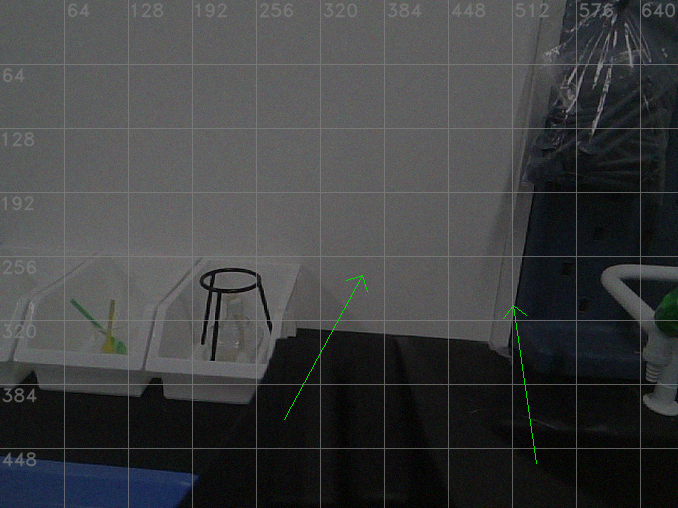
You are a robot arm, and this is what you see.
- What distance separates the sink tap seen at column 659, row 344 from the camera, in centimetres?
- 49.6 centimetres from the camera.
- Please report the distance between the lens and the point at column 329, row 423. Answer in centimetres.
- Its depth is about 8.6 centimetres.
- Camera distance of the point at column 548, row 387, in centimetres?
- I'd estimate 72.4 centimetres.
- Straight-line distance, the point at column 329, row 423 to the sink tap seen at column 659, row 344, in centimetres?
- 51.5 centimetres or so.
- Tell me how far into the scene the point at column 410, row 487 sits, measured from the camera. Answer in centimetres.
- Its depth is about 7.4 centimetres.
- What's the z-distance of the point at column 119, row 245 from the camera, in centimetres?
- That's 82.7 centimetres.
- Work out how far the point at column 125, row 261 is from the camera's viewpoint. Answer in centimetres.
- The point at column 125, row 261 sits about 82.3 centimetres away.
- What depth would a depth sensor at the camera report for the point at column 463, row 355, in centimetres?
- 80.1 centimetres.
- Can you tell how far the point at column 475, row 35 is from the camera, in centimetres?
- The point at column 475, row 35 sits about 71.1 centimetres away.
